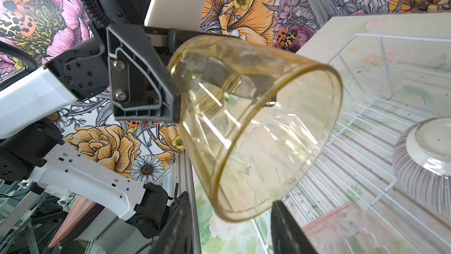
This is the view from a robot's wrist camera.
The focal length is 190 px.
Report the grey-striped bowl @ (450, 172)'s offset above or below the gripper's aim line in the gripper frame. Down: 0.059m.
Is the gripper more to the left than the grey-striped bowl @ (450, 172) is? yes
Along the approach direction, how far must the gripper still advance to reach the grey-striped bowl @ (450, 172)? About 0.080m.
